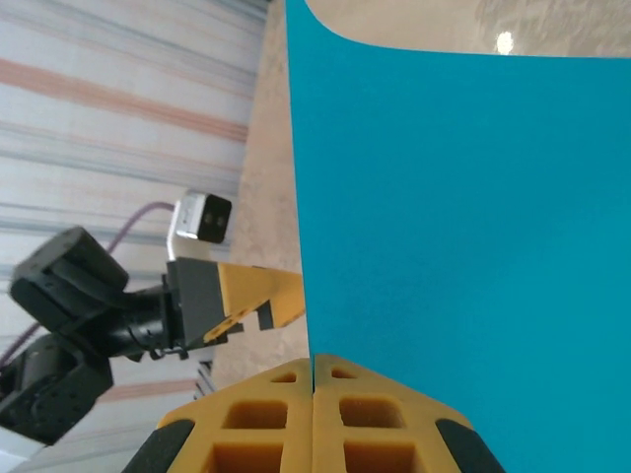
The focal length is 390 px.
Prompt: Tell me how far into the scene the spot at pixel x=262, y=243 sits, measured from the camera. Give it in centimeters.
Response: 62.5

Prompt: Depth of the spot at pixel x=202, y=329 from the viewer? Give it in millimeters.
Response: 250

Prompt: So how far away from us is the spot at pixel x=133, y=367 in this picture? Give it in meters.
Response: 0.732

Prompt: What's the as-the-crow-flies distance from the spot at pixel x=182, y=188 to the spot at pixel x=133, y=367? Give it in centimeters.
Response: 35.1

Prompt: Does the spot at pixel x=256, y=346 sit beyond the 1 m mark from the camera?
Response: no

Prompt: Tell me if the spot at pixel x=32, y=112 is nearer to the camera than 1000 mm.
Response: yes

